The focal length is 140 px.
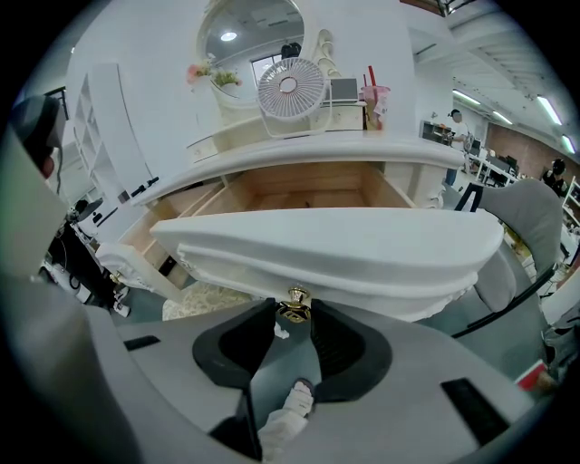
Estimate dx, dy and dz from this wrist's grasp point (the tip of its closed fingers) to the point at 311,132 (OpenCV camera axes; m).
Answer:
(0.049, -0.266, 0.145)

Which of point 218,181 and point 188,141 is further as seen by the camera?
point 188,141

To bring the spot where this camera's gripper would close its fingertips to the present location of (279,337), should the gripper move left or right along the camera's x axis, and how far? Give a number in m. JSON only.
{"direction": "left", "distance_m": 0.053}

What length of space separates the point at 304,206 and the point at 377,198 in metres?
0.150

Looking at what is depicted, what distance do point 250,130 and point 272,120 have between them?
0.872 feet

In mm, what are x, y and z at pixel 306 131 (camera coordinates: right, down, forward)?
(33, -215, 252)

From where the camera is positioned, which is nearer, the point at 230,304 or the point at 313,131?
the point at 313,131

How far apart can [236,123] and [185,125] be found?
0.401 m

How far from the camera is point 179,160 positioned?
64.5 cm

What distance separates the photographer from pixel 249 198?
13.43 inches

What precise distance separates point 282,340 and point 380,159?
79.7 cm

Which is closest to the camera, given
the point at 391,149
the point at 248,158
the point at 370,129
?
the point at 391,149

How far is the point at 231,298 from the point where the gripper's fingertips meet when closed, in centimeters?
34.2

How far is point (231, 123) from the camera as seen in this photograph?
45.7 cm

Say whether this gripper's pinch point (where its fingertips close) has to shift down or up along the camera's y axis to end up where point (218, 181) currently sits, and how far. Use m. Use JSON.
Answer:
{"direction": "up", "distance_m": 0.178}

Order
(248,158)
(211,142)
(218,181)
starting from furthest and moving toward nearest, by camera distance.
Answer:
(211,142) → (218,181) → (248,158)

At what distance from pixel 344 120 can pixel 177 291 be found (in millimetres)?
813

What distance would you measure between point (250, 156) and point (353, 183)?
0.227 metres

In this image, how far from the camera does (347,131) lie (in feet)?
1.090

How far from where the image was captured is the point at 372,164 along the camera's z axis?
0.228 meters

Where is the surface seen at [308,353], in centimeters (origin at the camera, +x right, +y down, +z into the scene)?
(8.2, 58.2, 52.6)

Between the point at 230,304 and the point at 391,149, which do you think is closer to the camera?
the point at 391,149

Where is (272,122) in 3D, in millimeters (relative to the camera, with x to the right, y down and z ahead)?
(-44, -253, 263)

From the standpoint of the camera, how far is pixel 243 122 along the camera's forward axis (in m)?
0.403

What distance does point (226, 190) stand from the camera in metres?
0.266

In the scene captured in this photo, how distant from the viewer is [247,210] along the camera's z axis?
329mm

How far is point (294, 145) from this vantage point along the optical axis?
181mm
